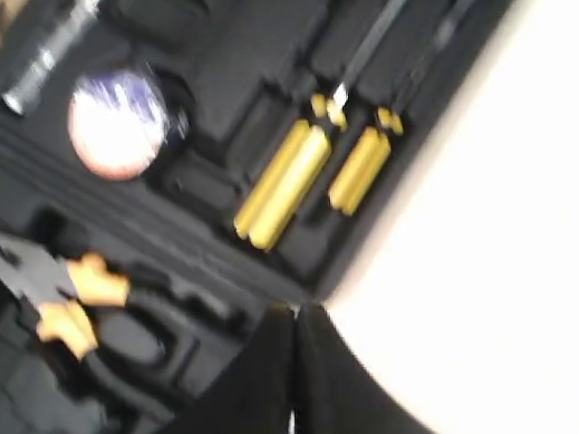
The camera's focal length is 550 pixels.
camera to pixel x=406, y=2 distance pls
26.1 centimetres
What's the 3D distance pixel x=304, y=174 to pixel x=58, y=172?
11.7 centimetres
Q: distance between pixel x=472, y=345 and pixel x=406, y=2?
16.3 centimetres
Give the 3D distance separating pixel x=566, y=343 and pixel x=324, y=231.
11.9 centimetres
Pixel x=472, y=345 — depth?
25.7 centimetres
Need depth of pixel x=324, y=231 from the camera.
25.6 centimetres
